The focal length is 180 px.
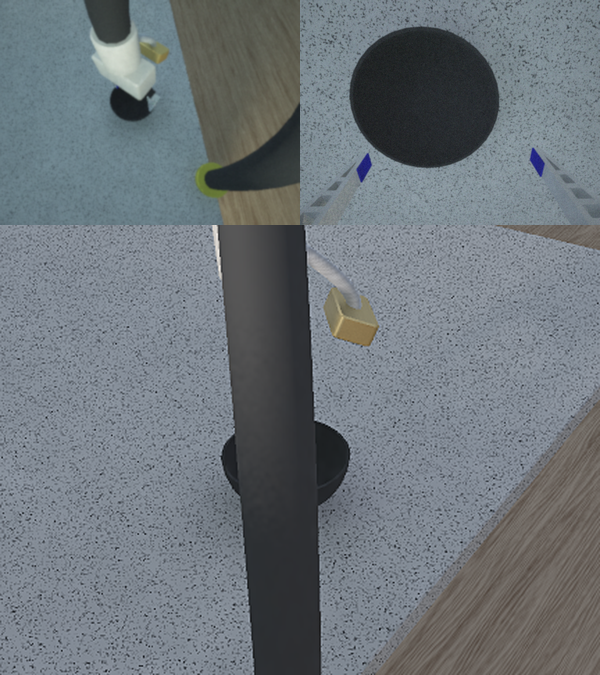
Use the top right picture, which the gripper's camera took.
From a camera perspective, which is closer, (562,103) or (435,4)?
(435,4)

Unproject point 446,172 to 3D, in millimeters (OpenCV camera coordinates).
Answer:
(-5, 90, 262)

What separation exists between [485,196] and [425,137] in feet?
0.49

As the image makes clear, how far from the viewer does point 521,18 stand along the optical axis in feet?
0.62

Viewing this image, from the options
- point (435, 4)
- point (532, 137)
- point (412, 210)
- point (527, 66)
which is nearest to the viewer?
point (435, 4)

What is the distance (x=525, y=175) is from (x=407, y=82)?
218 mm

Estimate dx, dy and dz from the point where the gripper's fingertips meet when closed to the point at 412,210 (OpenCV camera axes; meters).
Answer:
(-0.062, 0.132, 0.173)

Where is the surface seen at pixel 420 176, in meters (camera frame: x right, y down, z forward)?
(-0.044, 0.096, 0.264)

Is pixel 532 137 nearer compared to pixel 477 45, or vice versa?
pixel 477 45

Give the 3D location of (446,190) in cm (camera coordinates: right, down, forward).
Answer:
(-0.6, 12.1, 27.5)

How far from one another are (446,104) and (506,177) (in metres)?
0.15

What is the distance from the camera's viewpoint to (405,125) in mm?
214

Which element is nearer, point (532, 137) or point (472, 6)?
point (472, 6)

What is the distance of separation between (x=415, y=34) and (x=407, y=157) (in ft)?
0.41

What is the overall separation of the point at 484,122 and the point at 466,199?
162mm

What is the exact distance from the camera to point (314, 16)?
183 millimetres

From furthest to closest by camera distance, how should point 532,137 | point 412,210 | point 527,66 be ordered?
point 412,210, point 532,137, point 527,66

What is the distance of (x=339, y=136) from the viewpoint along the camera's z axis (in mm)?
235

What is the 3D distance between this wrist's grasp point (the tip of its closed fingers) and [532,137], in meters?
0.17

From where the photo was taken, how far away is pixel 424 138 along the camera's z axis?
0.21m

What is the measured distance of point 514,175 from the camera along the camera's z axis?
0.27m

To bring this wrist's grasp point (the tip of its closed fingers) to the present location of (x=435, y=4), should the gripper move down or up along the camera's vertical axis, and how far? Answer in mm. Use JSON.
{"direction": "up", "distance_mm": 140}

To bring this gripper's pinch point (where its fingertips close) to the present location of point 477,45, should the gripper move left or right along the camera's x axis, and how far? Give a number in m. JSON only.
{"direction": "right", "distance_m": 0.031}

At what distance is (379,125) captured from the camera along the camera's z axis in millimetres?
192

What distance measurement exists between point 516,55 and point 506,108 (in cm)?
6.5

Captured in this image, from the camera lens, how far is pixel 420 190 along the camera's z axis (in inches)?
10.79

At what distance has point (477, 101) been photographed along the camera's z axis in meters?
0.20
